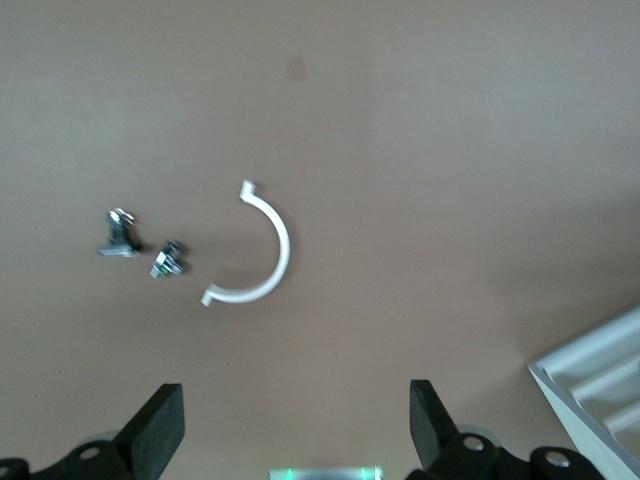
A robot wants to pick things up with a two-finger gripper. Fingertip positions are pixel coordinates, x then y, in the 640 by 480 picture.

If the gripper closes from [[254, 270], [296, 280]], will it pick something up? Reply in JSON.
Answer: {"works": true}

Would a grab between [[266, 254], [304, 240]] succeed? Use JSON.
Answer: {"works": true}

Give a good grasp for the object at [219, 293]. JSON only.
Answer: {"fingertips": [[272, 260], [292, 268]]}

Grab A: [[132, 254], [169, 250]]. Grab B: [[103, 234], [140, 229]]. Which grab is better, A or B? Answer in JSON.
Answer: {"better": "B", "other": "finger_hits_object"}

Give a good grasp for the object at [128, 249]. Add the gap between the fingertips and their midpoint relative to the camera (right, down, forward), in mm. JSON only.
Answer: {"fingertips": [[121, 207], [121, 256]], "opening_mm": 73, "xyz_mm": [-295, -18, 564]}

